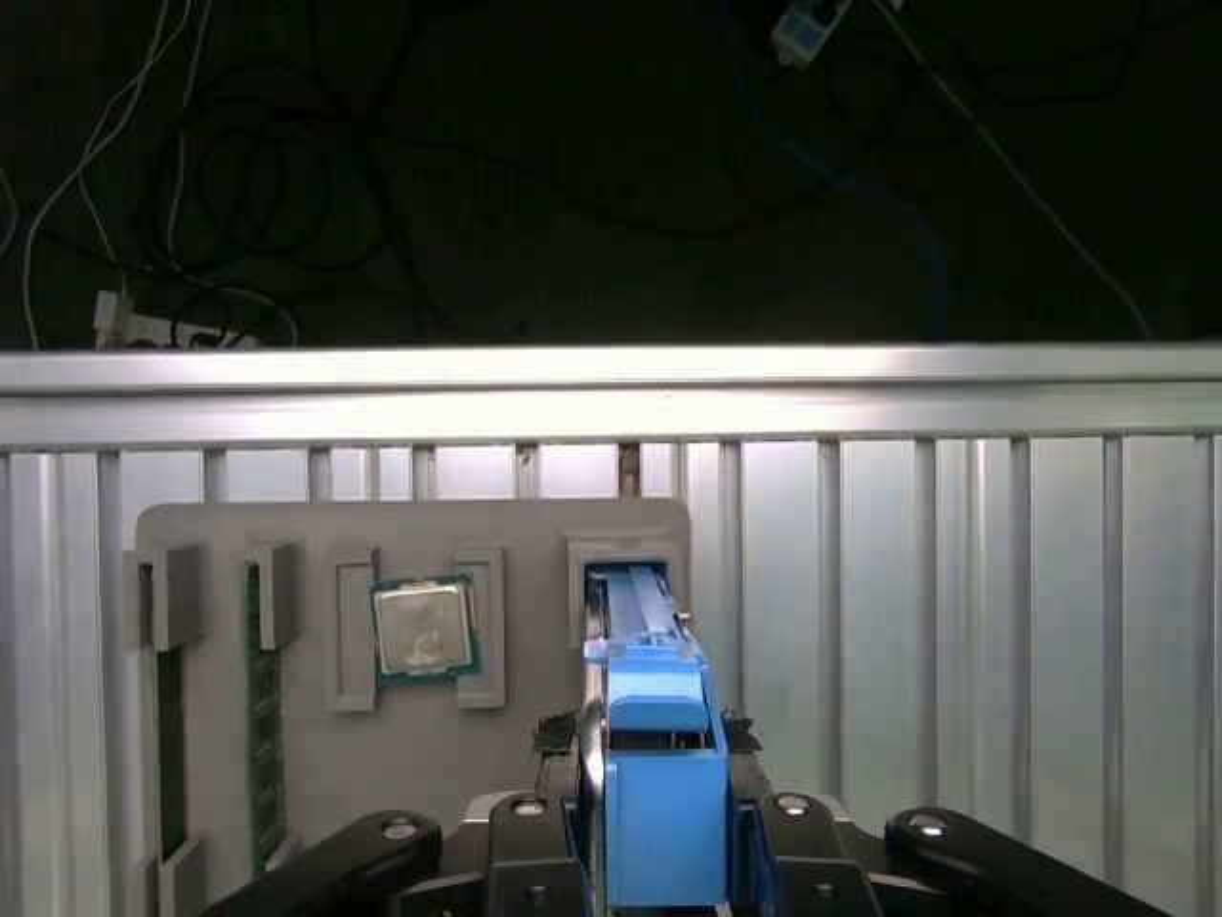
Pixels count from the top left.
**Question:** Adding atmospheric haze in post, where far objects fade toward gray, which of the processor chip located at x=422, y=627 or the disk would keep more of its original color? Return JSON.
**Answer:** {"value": "the disk"}

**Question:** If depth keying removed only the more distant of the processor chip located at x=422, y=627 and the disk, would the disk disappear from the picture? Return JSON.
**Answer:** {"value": "no"}

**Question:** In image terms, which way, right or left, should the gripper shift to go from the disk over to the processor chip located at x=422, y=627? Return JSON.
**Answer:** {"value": "left"}

